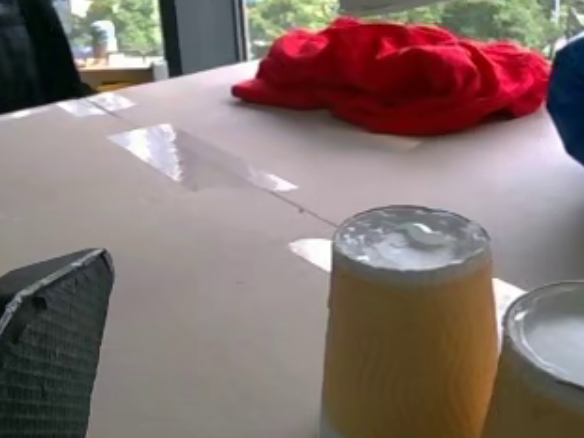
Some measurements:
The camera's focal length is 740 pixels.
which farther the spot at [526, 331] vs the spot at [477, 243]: the spot at [477, 243]
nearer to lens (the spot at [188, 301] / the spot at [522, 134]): the spot at [188, 301]
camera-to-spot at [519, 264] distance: 38.9cm
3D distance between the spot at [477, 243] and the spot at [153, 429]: 14.9cm
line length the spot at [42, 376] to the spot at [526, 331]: 15.8cm
